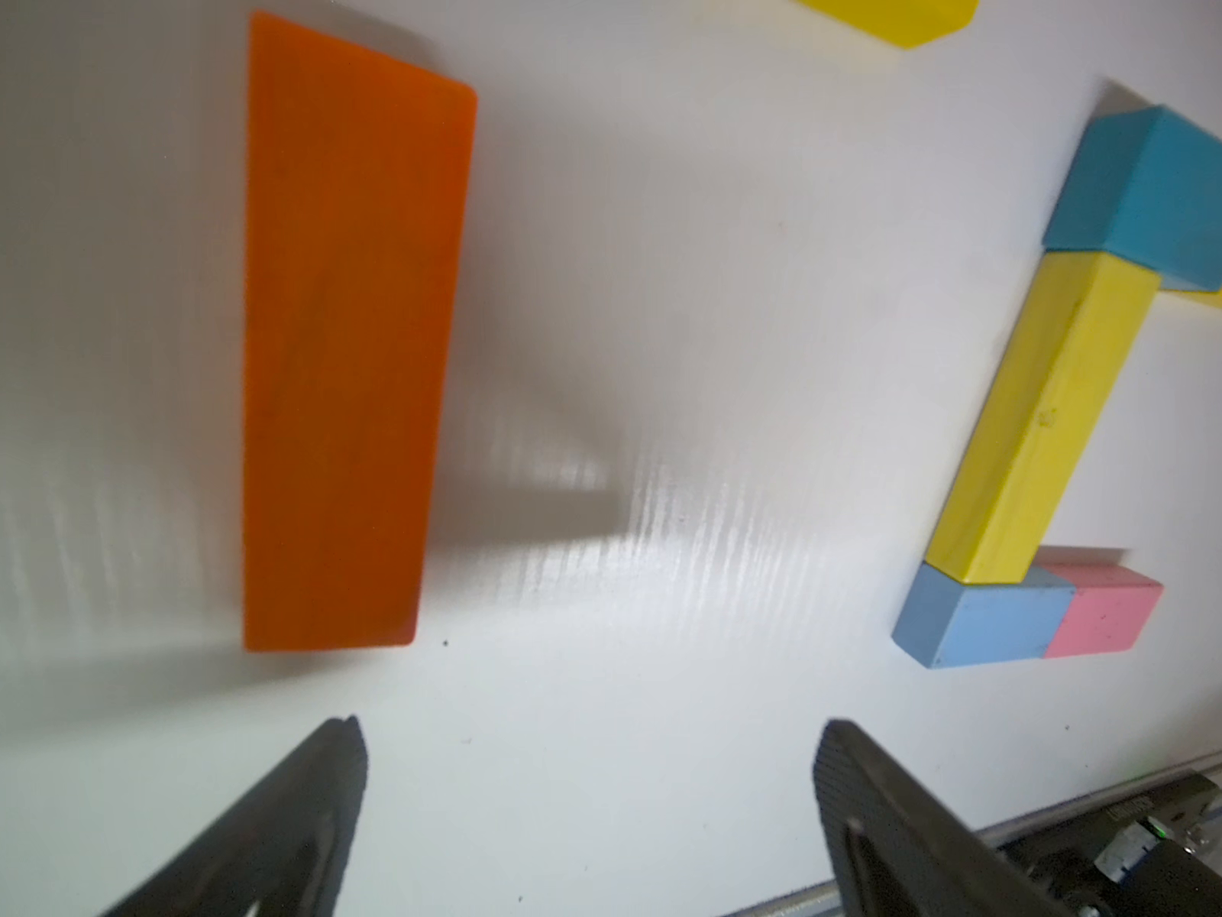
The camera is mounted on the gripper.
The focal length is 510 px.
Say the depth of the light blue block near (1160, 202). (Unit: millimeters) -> About 126 mm.
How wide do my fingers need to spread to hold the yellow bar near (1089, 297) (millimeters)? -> About 31 mm.
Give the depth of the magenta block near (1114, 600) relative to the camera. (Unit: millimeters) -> About 184 mm.
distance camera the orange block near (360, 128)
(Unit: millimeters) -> About 71 mm.
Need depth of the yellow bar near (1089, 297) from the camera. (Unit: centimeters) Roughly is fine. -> About 13 cm.
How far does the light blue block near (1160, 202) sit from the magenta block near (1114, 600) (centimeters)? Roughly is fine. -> About 13 cm.
